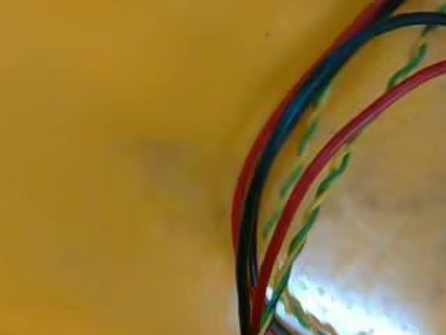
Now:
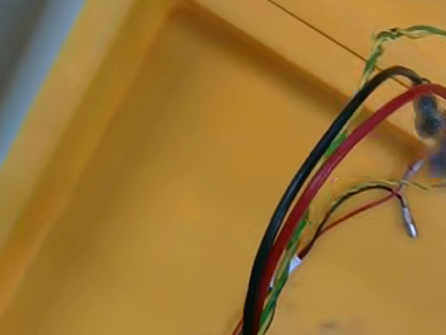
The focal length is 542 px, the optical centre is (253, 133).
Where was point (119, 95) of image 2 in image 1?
out of view
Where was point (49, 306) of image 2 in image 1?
out of view
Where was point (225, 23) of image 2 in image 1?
out of view
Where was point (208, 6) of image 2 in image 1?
out of view
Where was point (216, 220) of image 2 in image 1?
out of view
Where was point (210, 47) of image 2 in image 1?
out of view
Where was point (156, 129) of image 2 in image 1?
out of view
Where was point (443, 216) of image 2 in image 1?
out of view
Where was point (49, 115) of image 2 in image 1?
out of view
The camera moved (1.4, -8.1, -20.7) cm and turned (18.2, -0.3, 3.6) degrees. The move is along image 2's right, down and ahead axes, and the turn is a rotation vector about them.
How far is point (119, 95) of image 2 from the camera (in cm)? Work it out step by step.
Match in image 1: out of view, so can't triangulate
Depth by eye ≈ 27.8 cm
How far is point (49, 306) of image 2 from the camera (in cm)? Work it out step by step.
Match in image 1: out of view, so can't triangulate
Depth by eye ≈ 30.0 cm
